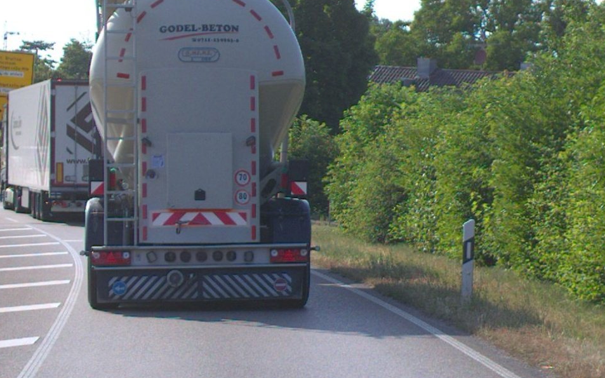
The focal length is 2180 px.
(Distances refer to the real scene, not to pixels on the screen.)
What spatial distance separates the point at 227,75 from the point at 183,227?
174 cm

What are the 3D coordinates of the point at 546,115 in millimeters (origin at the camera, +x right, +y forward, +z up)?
(3394, 30194, 1017)

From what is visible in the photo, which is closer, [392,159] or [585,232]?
[585,232]

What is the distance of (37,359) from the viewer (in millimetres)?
18043

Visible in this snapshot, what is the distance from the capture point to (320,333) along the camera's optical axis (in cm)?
2086

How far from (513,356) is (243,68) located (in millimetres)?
6893

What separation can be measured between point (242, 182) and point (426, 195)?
72.9 ft

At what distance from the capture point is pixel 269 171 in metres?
24.0

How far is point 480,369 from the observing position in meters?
17.0

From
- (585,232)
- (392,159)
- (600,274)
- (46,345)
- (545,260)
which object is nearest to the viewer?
(46,345)

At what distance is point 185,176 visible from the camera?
78.5ft

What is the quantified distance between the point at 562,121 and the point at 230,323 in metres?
8.82

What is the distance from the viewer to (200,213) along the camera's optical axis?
23.9 m

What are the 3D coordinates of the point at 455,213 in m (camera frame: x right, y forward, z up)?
(2.77, 39.22, -0.43)

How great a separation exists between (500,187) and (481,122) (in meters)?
1.34

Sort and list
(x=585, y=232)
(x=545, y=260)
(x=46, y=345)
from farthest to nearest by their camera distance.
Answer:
(x=545, y=260)
(x=585, y=232)
(x=46, y=345)

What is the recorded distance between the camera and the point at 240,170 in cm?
2387

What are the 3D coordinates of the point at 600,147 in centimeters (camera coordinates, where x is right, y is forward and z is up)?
(368, 2685, 52)

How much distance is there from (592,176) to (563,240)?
1062 millimetres

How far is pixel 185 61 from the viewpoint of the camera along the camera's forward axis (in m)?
24.1

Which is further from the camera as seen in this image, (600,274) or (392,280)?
(392,280)

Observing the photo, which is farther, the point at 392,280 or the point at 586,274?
the point at 392,280

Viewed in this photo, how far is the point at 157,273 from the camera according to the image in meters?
23.9
